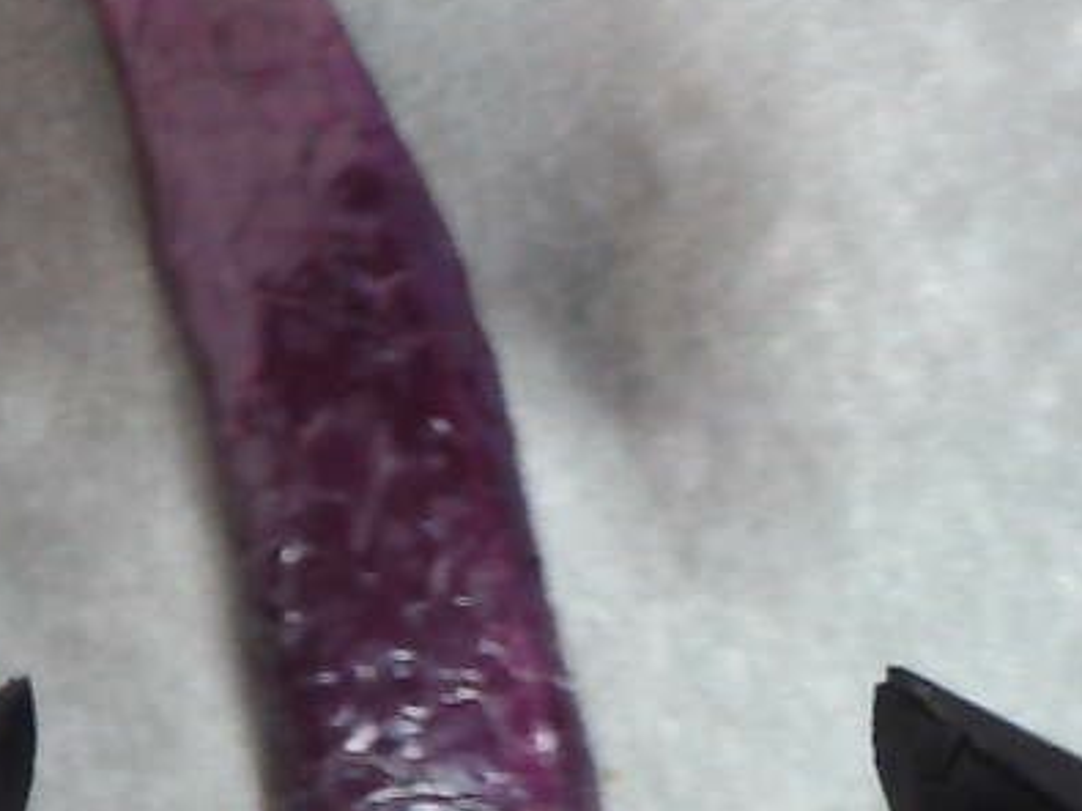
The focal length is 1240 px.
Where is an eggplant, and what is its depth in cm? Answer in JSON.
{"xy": [384, 604], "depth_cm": 14.2}
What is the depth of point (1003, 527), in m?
0.187
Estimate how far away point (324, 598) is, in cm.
14.2
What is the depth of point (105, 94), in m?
0.162
